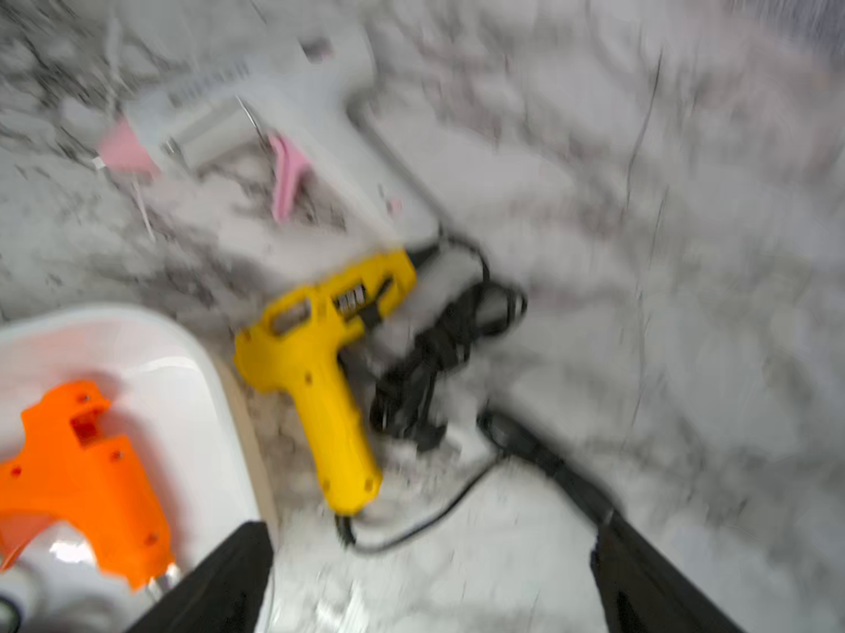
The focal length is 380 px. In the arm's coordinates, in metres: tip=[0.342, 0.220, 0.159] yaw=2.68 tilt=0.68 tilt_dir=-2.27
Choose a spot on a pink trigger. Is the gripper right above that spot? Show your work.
Pink trigger: pixel (291, 166)
Spot straight below the gripper: (391, 464)
Gap right in the image: about -0.070 m
Gap up in the image: about 0.167 m
Image right, in the arm's axes = (cos(yaw), sin(yaw)) = (cos(2.68), sin(2.68)) = (-0.895, 0.445)
Image up, in the arm's axes = (-sin(yaw), cos(yaw)) = (-0.445, -0.895)
Move = gap right * image right + gap up * image up = -0.070 * (-0.895, 0.445) + 0.167 * (-0.445, -0.895) = (-0.012, -0.181) m
Goal = tip + move = (0.342, 0.220) + (-0.012, -0.181) = (0.330, 0.039) m
Distance to move = sqrt((-0.012)^2 + (-0.181)^2) = 0.181 m
Lined up (within 0.02 m)? 0.181 >= 0.02, so no
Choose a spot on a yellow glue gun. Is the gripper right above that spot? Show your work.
Yellow glue gun: pixel (287, 350)
Spot straight below the gripper: (391, 464)
Gap right in the image: about -0.063 m
Gap up in the image: about 0.061 m
Image right, in the arm's axes = (cos(yaw), sin(yaw)) = (cos(2.68), sin(2.68)) = (-0.895, 0.445)
Image up, in the arm's axes = (-sin(yaw), cos(yaw)) = (-0.445, -0.895)
Move = gap right * image right + gap up * image up = -0.063 * (-0.895, 0.445) + 0.061 * (-0.445, -0.895) = (0.029, -0.083) m
Goal = tip + move = (0.342, 0.220) + (0.029, -0.083) = (0.371, 0.137) m
Distance to move = sqrt(0.029^2 + (-0.083)^2) = 0.088 m
Lined up (within 0.02 m)? 0.088 >= 0.02, so no
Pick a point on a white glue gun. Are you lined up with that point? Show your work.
White glue gun: pixel (275, 95)
Spot straight below the gripper: (391, 464)
Gap right in the image: about -0.078 m
Gap up in the image: about 0.200 m
Image right, in the arm's axes = (cos(yaw), sin(yaw)) = (cos(2.68), sin(2.68)) = (-0.895, 0.445)
Image up, in the arm's axes = (-sin(yaw), cos(yaw)) = (-0.445, -0.895)
Move = gap right * image right + gap up * image up = -0.078 * (-0.895, 0.445) + 0.200 * (-0.445, -0.895) = (-0.019, -0.214) m
Goal = tip + move = (0.342, 0.220) + (-0.019, -0.214) = (0.323, 0.006) m
Distance to move = sqrt((-0.019)^2 + (-0.214)^2) = 0.215 m
Lined up (within 0.02 m)? 0.215 >= 0.02, so no
